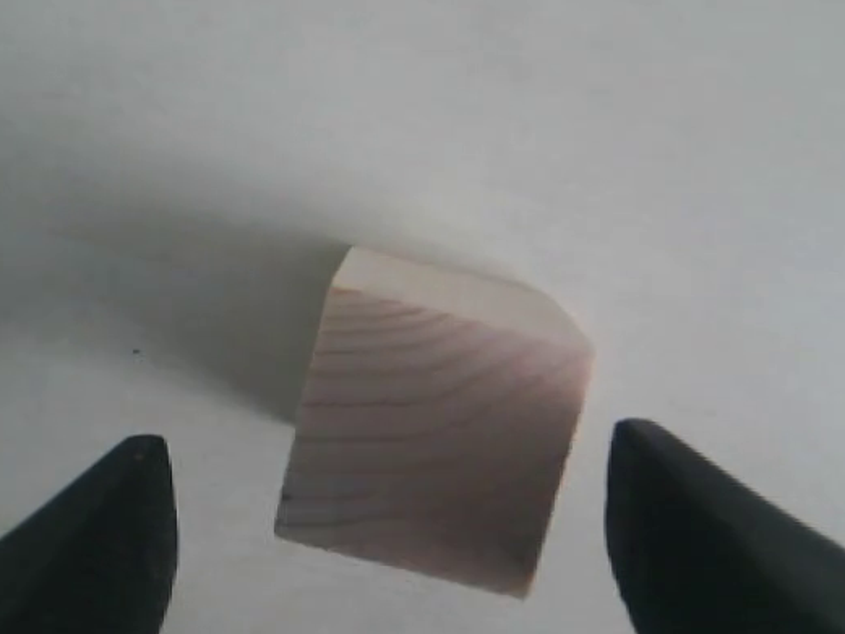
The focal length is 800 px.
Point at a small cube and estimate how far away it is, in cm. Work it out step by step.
Location: (450, 376)
Edges: (305, 387), (567, 453)
Apparent size = sqrt((567 - 305)**2 + (453 - 387)**2) = 270 px
Physical size ~ 3.7 cm
Distance = focal length * physical size / apparent size = 800 * 3.7 / 270 = 11.0 cm
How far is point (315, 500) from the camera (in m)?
0.11
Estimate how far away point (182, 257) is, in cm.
15.3
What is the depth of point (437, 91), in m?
0.15
